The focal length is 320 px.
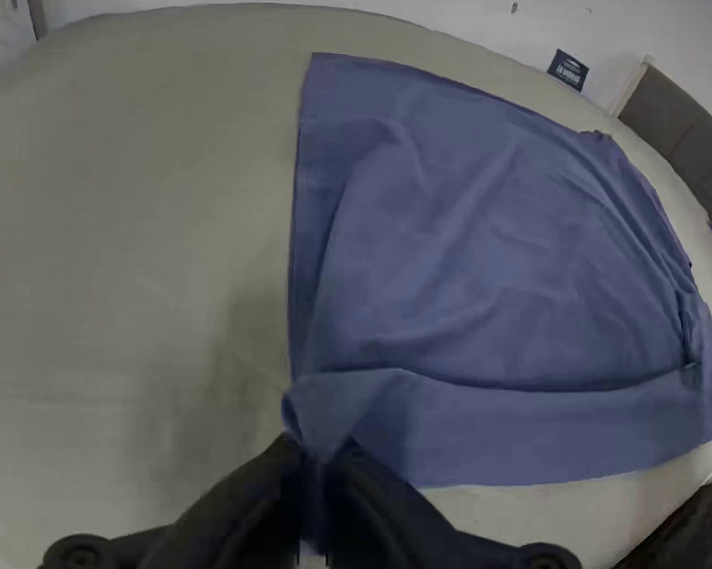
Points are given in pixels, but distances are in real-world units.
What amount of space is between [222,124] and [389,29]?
0.62 m

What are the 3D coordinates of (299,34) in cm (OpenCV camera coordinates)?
(-8.2, -43.7, 43.9)

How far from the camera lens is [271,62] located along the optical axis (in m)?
0.33

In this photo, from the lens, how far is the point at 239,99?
26.4 cm

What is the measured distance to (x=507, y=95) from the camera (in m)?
0.47

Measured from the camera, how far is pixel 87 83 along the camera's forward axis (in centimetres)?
26.0

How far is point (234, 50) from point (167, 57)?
94 mm

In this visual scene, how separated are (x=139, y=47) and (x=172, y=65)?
16.2 cm

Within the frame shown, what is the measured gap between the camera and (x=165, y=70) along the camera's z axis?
0.949ft

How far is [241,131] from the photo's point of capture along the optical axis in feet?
0.78

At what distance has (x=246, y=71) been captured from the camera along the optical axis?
30.5 cm

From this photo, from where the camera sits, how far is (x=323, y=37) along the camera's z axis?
44.4 cm

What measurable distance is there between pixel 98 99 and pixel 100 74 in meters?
0.11

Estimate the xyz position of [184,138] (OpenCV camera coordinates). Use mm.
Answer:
(-136, -123, 219)

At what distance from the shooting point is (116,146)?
0.663ft

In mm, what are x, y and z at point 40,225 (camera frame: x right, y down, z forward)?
(-232, -50, 155)
